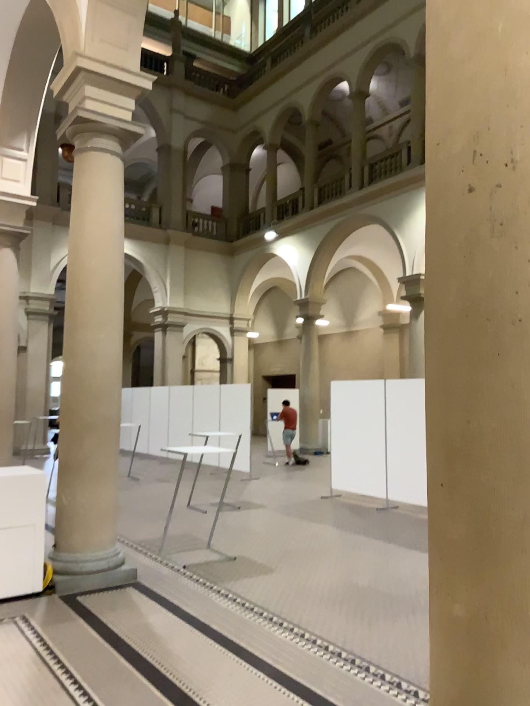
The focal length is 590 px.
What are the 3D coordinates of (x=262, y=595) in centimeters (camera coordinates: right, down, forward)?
(-1, 198, 466)

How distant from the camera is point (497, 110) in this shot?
6.14 feet

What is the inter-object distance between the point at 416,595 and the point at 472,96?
3943 millimetres

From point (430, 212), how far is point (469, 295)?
348 mm

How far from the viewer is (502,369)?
1765 mm

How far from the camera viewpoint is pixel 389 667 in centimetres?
351

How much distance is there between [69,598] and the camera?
455cm

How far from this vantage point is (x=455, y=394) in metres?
1.92

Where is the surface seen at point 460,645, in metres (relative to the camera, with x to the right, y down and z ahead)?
(0.61, 0.93, 1.83)

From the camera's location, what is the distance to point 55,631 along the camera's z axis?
393 cm

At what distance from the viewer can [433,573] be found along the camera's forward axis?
1.93m

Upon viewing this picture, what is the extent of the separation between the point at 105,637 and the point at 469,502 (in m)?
2.99

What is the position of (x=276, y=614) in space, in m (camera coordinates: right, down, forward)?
(0.09, 1.95, 4.27)

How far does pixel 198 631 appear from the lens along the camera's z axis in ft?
13.1

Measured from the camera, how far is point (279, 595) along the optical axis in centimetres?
465
